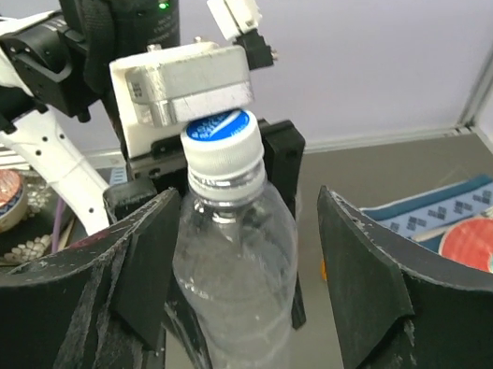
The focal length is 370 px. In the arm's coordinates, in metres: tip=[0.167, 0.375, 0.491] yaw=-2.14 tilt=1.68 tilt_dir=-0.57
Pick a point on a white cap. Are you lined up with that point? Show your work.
White cap: pixel (224, 149)
Where the gripper would land if it went straight down: (248, 197)
Offset right in the image ≈ -0.008 m
Offset up in the image ≈ -0.002 m
Image right, in the arm's axes = (cos(yaw), sin(yaw)) = (cos(-2.14), sin(-2.14)) = (-0.539, -0.842)
Image up, in the arm's axes = (-sin(yaw), cos(yaw)) = (0.842, -0.539)
Move = offset right × image right + offset up × image up = -0.008 × (-0.539, -0.842) + (-0.002) × (0.842, -0.539) = (0.003, 0.008) m
Goal = tip + move = (0.167, 0.375) + (0.003, 0.008) = (0.170, 0.383) m
Length of the move = √(0.003² + 0.008²) = 0.009 m
Lined up (within 0.02 m)? 0.009 < 0.02, so yes
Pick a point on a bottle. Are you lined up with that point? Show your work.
Bottle: pixel (236, 249)
Where the gripper would land if it went straight down: (248, 197)
Offset right in the image ≈ -0.005 m
Offset up in the image ≈ -0.012 m
Image right, in the arm's axes = (cos(yaw), sin(yaw)) = (cos(-2.14), sin(-2.14)) = (-0.539, -0.842)
Image up, in the arm's axes = (-sin(yaw), cos(yaw)) = (0.842, -0.539)
Move = offset right × image right + offset up × image up = -0.005 × (-0.539, -0.842) + (-0.012) × (0.842, -0.539) = (-0.007, 0.011) m
Goal = tip + move = (0.167, 0.375) + (-0.007, 0.011) = (0.160, 0.386) m
Length of the move = √((-0.007)² + 0.011²) = 0.013 m
Lined up (within 0.02 m)? 0.013 < 0.02, so yes
